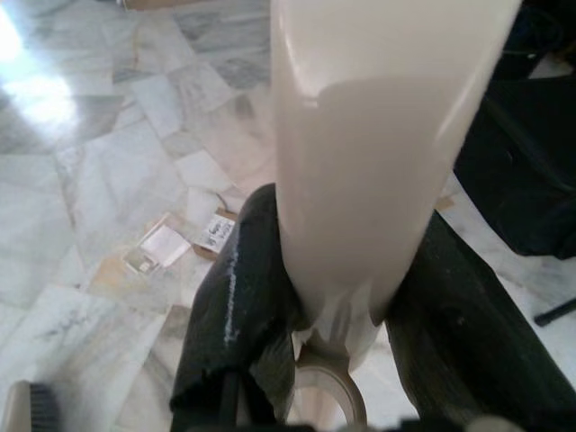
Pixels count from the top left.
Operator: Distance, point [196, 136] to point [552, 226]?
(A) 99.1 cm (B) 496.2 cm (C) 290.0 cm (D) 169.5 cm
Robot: A
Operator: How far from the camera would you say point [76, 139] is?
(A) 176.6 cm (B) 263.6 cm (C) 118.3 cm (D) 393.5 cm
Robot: C
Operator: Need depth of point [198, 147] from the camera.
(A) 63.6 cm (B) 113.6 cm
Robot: B
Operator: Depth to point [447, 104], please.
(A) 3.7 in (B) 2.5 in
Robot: B
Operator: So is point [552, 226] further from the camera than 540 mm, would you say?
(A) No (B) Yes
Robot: B
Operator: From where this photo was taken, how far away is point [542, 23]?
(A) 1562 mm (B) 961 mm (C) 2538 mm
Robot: B
